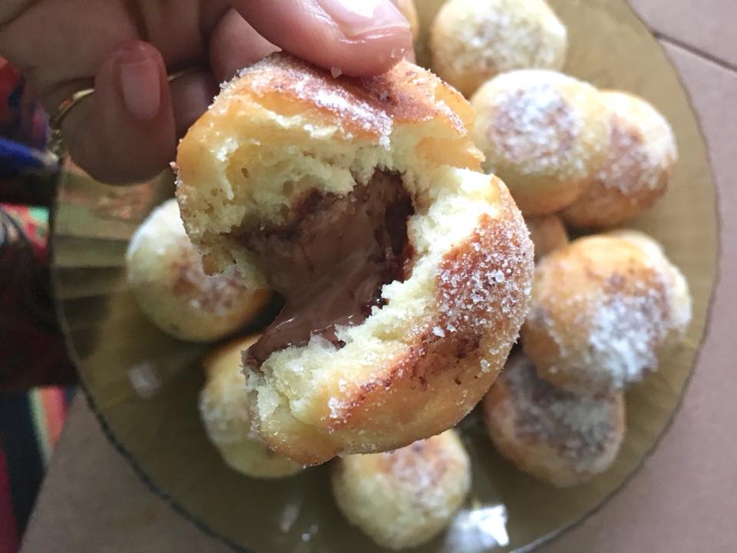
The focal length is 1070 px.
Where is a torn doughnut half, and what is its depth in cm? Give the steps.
Pixel: (358, 251)
Edge pixels: (281, 54), (425, 435)
Size in the image = √((425 - 281)² + (435 - 54)²) = 407 px
True size ≈ 6.2 cm
Distance = focal length × true size / size in the image = 1070 × 6.2 / 407 = 16.3 cm
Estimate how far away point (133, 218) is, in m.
0.246
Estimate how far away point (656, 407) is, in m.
0.244
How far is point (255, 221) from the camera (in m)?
0.172
